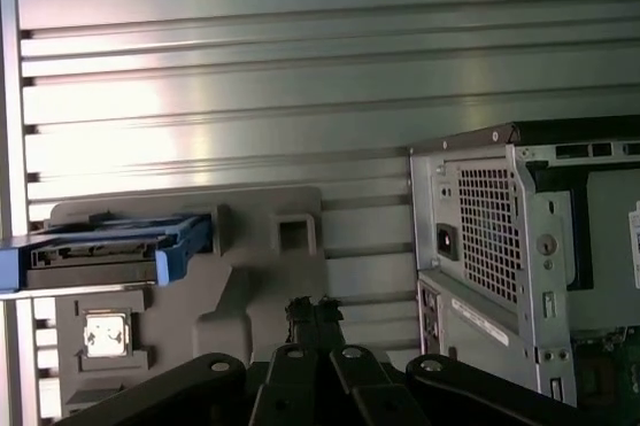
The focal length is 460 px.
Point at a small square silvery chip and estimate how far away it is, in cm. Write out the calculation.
Position in the image: (107, 328)
Edges: (84, 334), (128, 334)
Size in pixels = 128 - 84 = 44 px
Real size ≈ 3.3 cm
Distance from the camera = focal length * real size / size in pixels = 460 * 3.3 / 44 = 34.5 cm
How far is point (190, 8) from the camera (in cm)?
37.7
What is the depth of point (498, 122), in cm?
37.9
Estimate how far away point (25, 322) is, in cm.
36.5
